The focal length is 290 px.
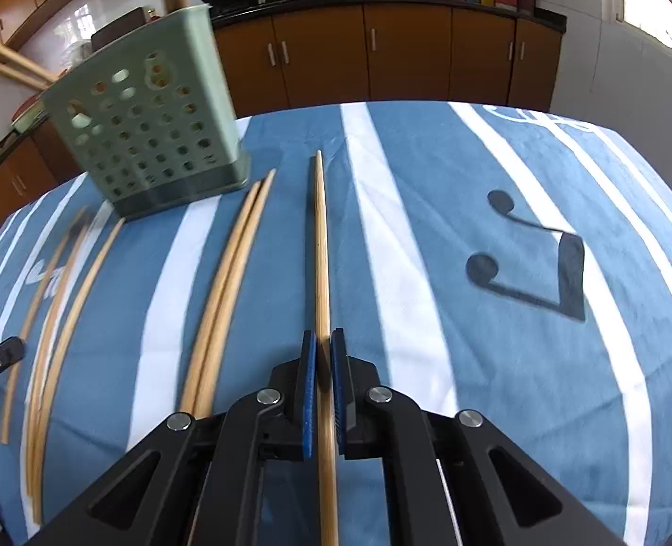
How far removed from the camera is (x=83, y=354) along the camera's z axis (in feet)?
0.436

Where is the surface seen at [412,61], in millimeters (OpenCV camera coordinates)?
(361, -957, 1040)

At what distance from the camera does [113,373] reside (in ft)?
0.413

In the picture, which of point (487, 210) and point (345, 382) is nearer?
point (345, 382)

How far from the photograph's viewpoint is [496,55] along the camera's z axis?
982 millimetres

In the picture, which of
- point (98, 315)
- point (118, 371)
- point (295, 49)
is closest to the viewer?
point (118, 371)

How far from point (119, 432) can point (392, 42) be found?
4.704ft

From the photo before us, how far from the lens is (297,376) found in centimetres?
8.7

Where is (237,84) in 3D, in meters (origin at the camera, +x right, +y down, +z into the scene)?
(-0.427, -0.831, 1.036)

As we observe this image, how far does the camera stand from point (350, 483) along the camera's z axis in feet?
0.312

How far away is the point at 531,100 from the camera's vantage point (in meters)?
1.174

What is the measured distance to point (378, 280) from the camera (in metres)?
0.152

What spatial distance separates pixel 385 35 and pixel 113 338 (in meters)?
1.371

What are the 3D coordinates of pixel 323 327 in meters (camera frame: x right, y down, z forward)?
(-0.006, 0.025, 0.133)

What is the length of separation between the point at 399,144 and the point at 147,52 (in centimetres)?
21.0

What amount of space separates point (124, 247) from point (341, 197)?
0.175 m

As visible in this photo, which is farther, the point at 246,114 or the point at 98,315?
the point at 246,114

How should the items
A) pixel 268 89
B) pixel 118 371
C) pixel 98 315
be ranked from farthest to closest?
pixel 268 89, pixel 98 315, pixel 118 371

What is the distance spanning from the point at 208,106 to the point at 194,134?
0.024 meters

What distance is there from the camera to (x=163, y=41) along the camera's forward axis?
4.12 inches

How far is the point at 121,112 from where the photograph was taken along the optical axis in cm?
13.3

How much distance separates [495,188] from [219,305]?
20.7 centimetres

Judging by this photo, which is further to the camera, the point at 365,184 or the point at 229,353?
the point at 365,184
